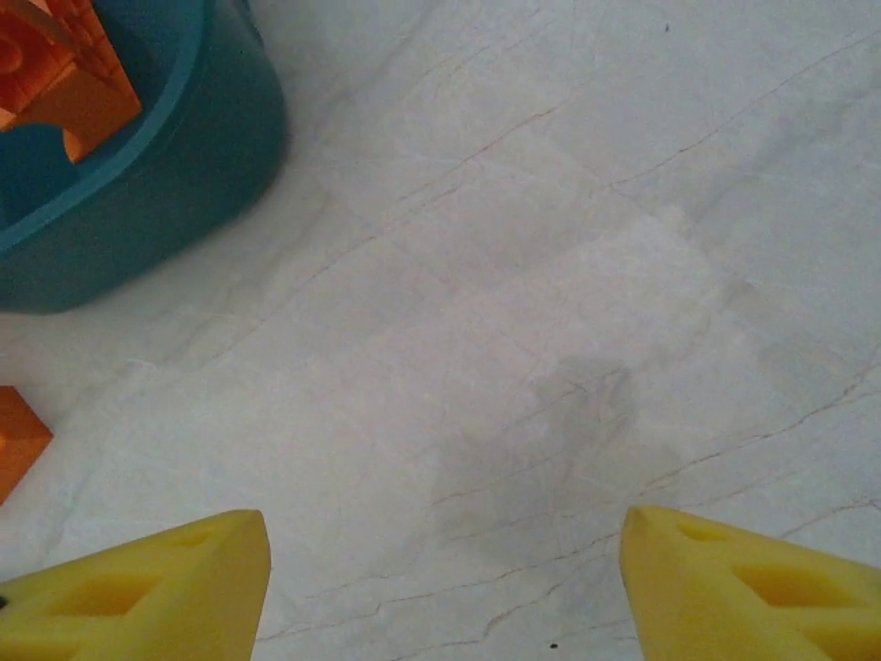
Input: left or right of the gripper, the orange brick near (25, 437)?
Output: Left.
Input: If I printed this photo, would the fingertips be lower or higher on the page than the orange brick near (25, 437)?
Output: Lower.
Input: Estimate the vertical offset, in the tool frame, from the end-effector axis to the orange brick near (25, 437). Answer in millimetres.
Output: Down 52 millimetres.
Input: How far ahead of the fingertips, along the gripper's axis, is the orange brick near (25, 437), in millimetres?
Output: 94 millimetres.
